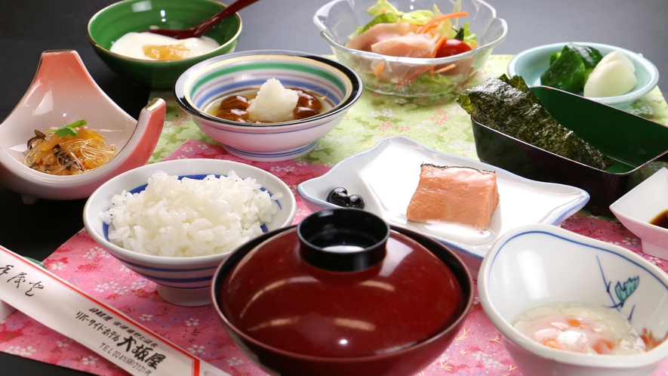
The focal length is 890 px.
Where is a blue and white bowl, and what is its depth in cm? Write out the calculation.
Position in the image: (178, 268)
Opposite edges: (101, 245), (293, 195)
Size in pixels = sqrt((293 - 101)^2 + (245 - 195)^2) = 198 px
True size: about 10.9 cm
Depth = focal length * true size / size in pixels = 890 * 10.9 / 198 = 49.0 cm
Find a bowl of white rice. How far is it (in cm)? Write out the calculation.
Position in the image: (186, 220)
Opposite edges: (92, 236), (294, 200)
Size in pixels = sqrt((294 - 92)^2 + (236 - 200)^2) = 205 px
True size: about 11.3 cm
Depth = focal length * true size / size in pixels = 890 * 11.3 / 205 = 49.1 cm
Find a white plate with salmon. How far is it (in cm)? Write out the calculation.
Position in the image: (401, 183)
Opposite edges: (302, 183), (580, 208)
Size in pixels = sqrt((580 - 302)^2 + (208 - 183)^2) = 279 px
True size: about 17.9 cm
Depth = focal length * true size / size in pixels = 890 * 17.9 / 279 = 57.1 cm
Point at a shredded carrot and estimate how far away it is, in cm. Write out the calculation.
Position in the image: (438, 20)
Opposite edges: (416, 32), (468, 12)
Size in pixels = sqrt((468 - 416)^2 + (32 - 12)^2) = 56 px
True size: about 4.9 cm
Depth = focal length * true size / size in pixels = 890 * 4.9 / 56 = 77.9 cm
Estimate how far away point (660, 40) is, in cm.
93.7
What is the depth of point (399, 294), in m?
0.392
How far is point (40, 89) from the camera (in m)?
0.634
